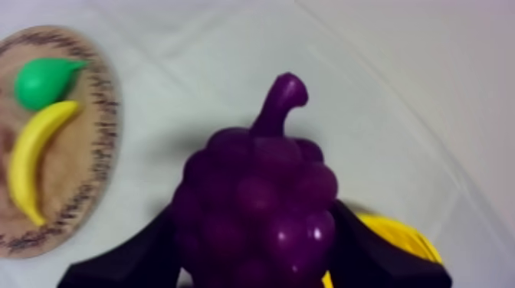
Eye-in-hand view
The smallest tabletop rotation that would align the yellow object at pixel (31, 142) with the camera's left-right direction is 75°.
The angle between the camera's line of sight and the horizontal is 75°.
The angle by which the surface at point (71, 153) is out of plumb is 84°.
